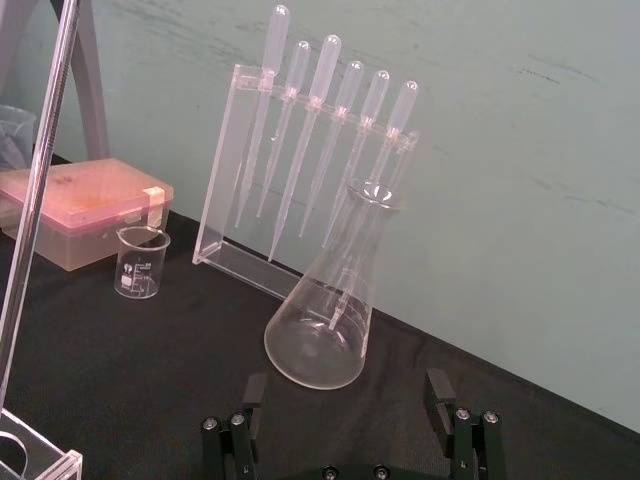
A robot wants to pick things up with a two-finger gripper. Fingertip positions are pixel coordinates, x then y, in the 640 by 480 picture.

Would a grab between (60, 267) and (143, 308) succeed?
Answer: No

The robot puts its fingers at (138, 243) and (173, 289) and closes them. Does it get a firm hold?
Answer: Yes

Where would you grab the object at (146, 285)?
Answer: [[100, 263], [178, 270]]

